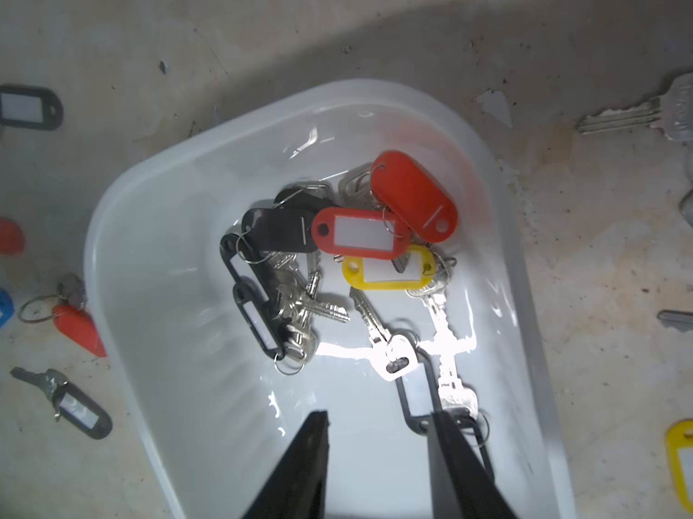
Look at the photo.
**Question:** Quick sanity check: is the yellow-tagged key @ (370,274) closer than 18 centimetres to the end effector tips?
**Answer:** Yes.

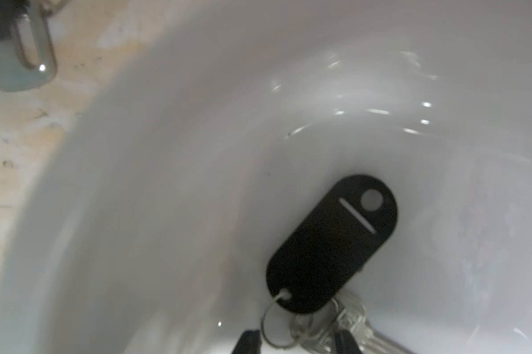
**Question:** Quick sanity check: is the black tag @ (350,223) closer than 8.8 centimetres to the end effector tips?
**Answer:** Yes.

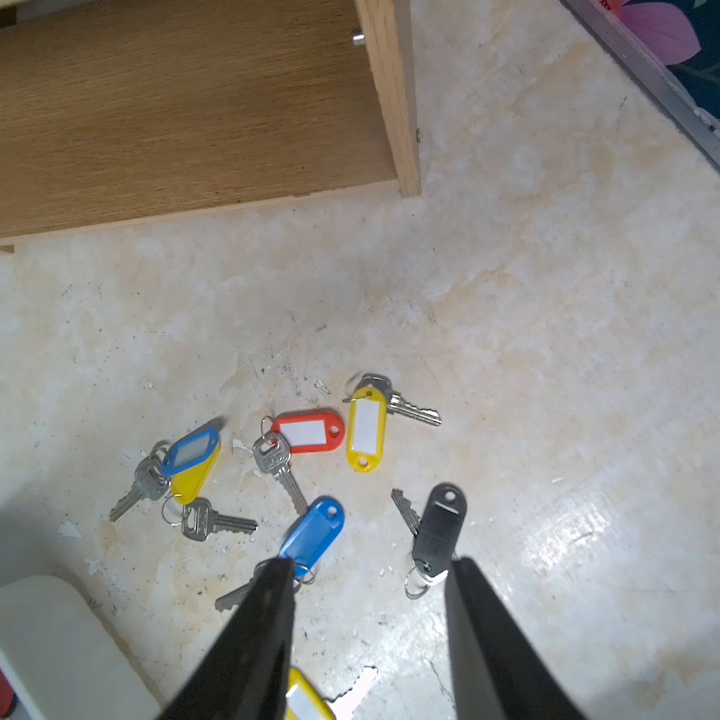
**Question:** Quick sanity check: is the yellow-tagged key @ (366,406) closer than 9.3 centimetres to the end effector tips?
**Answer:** No.

